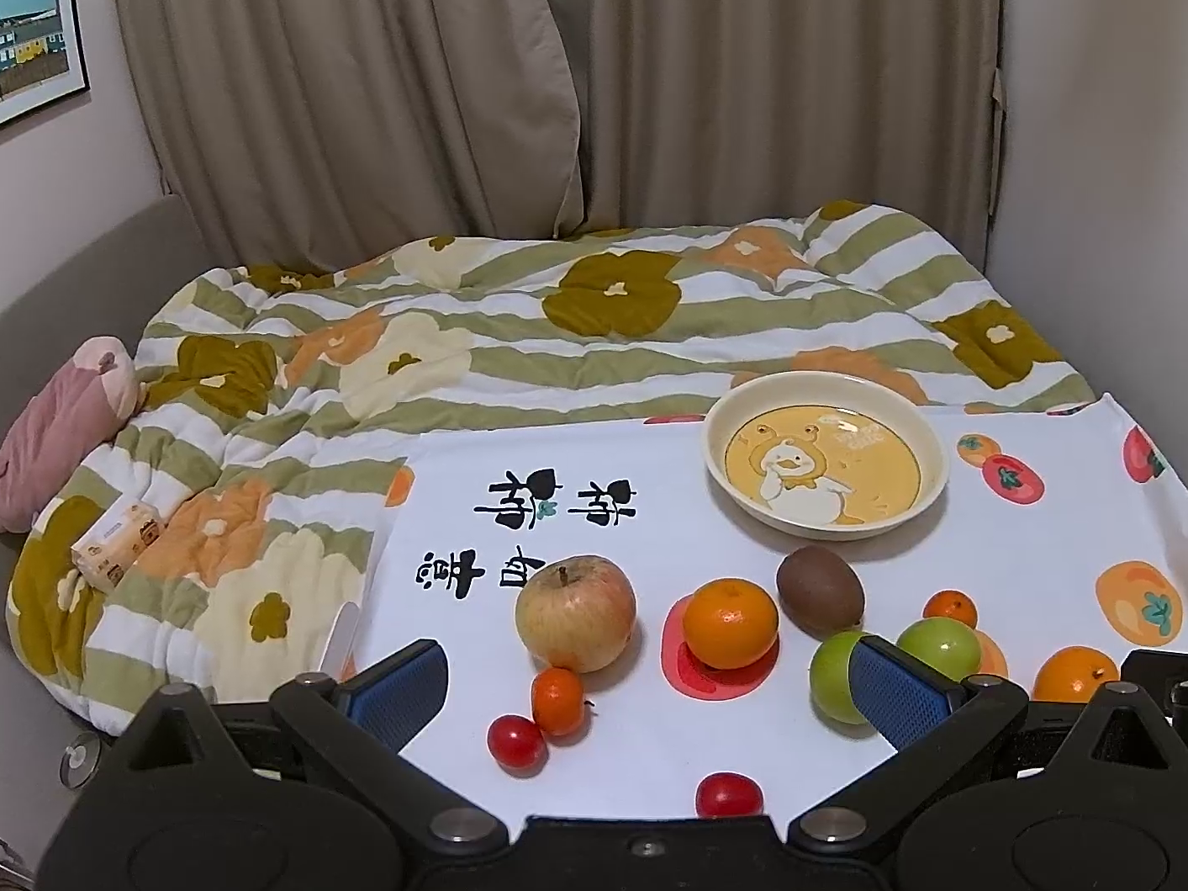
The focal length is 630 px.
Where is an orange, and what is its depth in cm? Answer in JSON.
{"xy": [729, 614], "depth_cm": 36.1}
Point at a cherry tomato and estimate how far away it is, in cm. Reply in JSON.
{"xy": [514, 739], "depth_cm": 32.8}
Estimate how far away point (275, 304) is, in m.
1.194
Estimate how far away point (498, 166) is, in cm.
122.5
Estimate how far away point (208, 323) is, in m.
1.068
